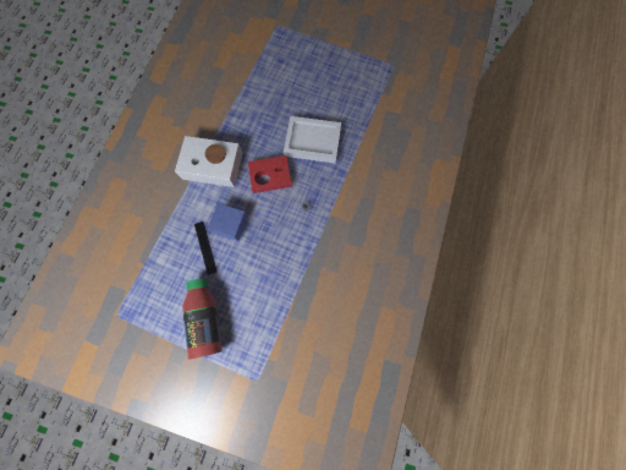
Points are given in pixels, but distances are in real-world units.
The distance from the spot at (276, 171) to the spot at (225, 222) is 0.12 m.
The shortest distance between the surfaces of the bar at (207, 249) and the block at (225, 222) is 0.01 m.
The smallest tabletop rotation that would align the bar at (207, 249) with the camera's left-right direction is 71 degrees.
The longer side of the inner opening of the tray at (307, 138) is 0.08 m.
